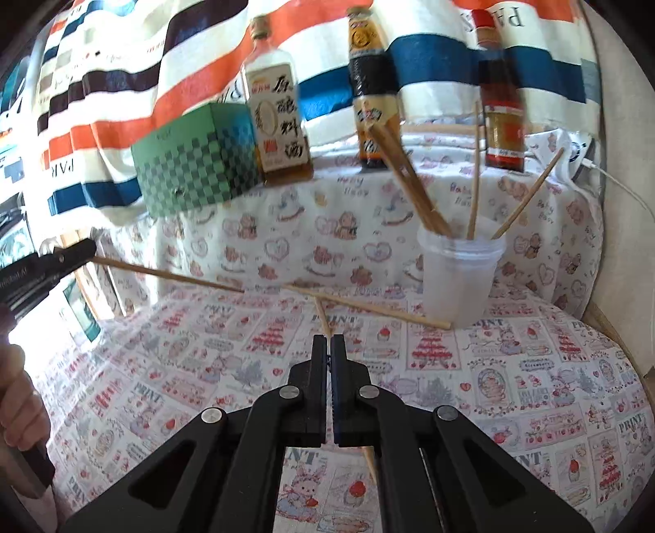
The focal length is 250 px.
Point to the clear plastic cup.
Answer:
(459, 279)

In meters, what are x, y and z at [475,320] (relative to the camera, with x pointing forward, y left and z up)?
(0.242, -0.164, -0.048)

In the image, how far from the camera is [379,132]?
0.488ft

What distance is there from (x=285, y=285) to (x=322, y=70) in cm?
31.7

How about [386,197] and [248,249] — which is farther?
[248,249]

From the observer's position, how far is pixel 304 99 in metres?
0.291

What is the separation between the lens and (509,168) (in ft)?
0.815

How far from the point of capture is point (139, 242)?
0.384m

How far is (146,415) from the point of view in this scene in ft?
0.586

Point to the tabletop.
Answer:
[553, 390]

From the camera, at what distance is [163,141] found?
25.0cm

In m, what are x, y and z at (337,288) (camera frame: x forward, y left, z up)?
(0.348, -0.014, -0.016)

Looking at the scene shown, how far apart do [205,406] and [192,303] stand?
0.217 metres

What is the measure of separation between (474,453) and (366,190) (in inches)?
10.63

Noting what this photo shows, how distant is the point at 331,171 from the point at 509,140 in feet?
0.847

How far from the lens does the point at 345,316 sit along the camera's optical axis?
295mm

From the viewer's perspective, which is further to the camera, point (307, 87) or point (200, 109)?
point (307, 87)

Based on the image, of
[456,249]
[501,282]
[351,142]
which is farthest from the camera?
[351,142]

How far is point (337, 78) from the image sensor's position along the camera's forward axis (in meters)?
0.266
